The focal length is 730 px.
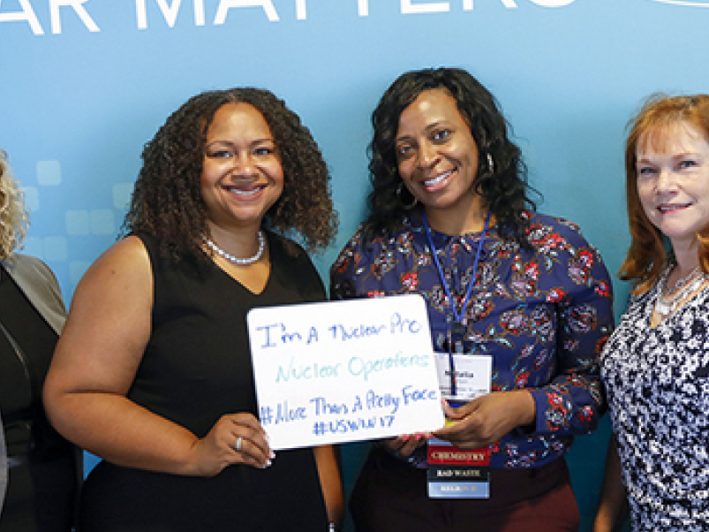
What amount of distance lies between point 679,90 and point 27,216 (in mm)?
1932

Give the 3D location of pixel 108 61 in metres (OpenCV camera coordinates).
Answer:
(-0.75, -0.63, 2.14)

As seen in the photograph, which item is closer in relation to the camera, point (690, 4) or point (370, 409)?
point (370, 409)

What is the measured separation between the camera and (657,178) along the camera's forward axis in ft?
5.77

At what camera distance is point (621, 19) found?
217cm

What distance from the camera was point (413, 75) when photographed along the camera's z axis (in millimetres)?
1990

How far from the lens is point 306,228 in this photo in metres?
1.89

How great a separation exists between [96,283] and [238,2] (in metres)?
1.02

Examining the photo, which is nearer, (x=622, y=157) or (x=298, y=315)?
(x=298, y=315)

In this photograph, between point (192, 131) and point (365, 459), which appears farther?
point (365, 459)

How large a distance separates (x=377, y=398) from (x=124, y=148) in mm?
1151

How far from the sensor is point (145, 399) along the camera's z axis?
1.62 metres

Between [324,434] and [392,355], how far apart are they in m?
0.23

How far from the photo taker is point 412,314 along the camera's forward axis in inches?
65.3

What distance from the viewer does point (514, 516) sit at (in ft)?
6.29

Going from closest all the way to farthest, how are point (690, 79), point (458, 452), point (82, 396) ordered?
1. point (82, 396)
2. point (458, 452)
3. point (690, 79)

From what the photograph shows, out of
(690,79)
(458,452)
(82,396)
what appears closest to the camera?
(82,396)

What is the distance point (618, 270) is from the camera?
216 centimetres

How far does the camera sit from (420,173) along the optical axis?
74.2 inches

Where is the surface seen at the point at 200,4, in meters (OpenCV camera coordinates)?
(-0.46, -0.78, 2.12)

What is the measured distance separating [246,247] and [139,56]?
0.82m

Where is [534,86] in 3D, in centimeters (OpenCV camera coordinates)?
(53, -53, 220)

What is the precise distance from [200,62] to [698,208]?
1.40 m
